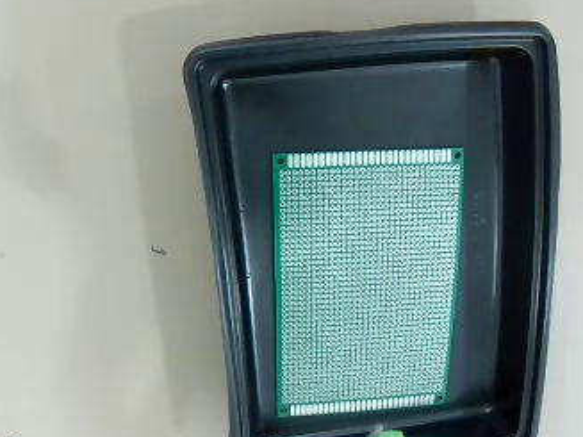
<question>In terms of depth, which comes first from the camera: pixel (x=448, y=348) or pixel (x=0, y=49)? Tell me briefly.</question>
<answer>Comparing how far pixel (x=448, y=348) and pixel (x=0, y=49) are from the camera, the nearer is pixel (x=0, y=49).</answer>
<question>How much distance separates the camera from pixel (x=45, y=407) (centimetres)? Tell me briefly.</question>
<answer>The depth of pixel (x=45, y=407) is 27.0 centimeters.</answer>
<question>Who's closer to the camera, pixel (x=398, y=409) or pixel (x=275, y=131)? Tell me briefly.</question>
<answer>Of pixel (x=398, y=409) and pixel (x=275, y=131), the one in front from the camera's view is pixel (x=275, y=131).</answer>
<question>I'd like the distance from the camera to pixel (x=478, y=41). (Unit: centimetres) Tell me briefly.</question>
<answer>In camera coordinates, pixel (x=478, y=41) has a depth of 22.2 centimeters.</answer>
<question>What's the distance from my viewpoint to pixel (x=382, y=136) (centimetres)? Tell me briefly.</question>
<answer>Pixel (x=382, y=136) is at a depth of 25.4 centimeters.</answer>
